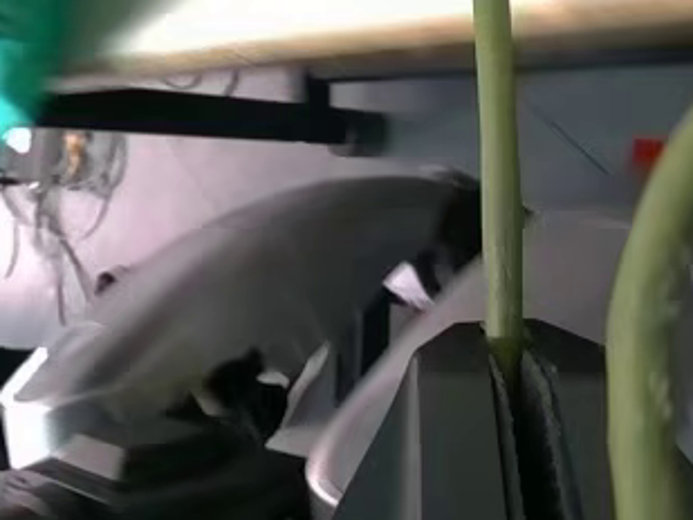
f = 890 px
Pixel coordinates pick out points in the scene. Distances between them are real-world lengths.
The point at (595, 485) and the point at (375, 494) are 0.017 m apart.
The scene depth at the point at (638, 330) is 0.056 m.
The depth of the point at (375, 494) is 0.070 m.
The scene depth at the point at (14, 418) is 0.430 m.
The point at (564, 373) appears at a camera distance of 0.077 m.
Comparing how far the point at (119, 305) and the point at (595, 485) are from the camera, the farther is the point at (119, 305).
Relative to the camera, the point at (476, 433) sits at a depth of 0.072 m.
